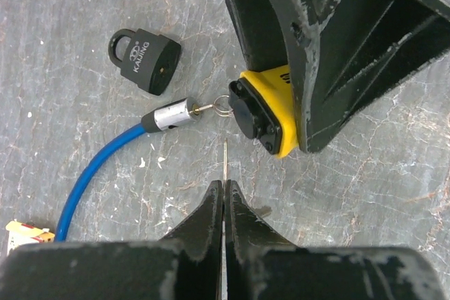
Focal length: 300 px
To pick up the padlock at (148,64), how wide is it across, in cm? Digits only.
5.0
